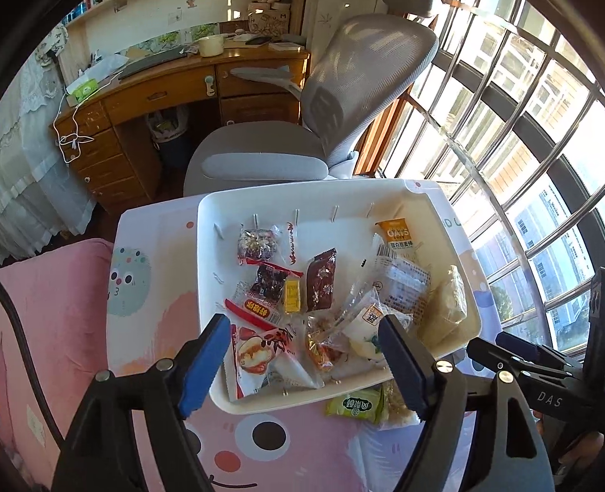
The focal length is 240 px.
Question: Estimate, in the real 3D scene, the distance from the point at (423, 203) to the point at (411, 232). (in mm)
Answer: They're about 55 mm apart.

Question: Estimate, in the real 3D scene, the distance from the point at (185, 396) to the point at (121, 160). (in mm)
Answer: They're about 1210 mm apart.

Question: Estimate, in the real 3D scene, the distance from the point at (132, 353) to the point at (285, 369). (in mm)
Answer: They're about 223 mm apart.

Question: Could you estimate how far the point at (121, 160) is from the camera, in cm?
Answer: I'd estimate 82.4 cm.

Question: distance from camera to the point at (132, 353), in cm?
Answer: Estimated at 24.1 cm.

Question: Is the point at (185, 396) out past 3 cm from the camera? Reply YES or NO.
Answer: YES

